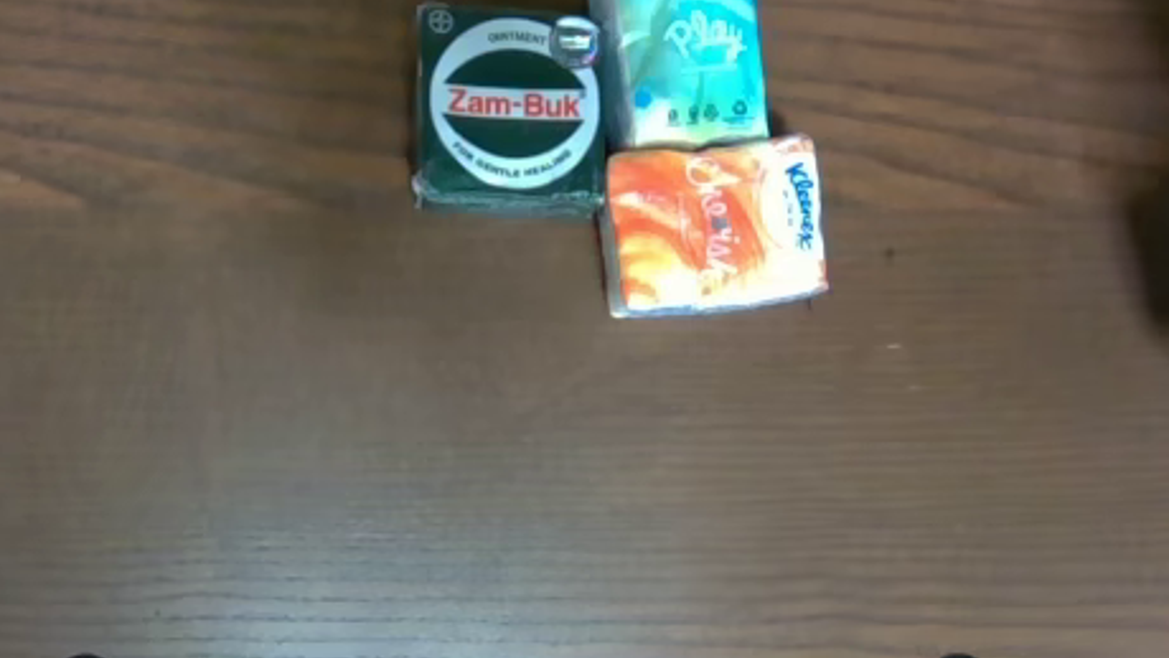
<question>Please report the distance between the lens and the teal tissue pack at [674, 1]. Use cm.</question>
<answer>roughly 26.8 centimeters</answer>
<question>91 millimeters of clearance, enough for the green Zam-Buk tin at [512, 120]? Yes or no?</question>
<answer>yes</answer>
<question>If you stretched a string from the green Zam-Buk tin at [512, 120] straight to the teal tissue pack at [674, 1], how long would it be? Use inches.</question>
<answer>roughly 2.6 inches</answer>
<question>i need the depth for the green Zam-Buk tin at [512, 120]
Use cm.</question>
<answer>roughly 27.0 centimeters</answer>
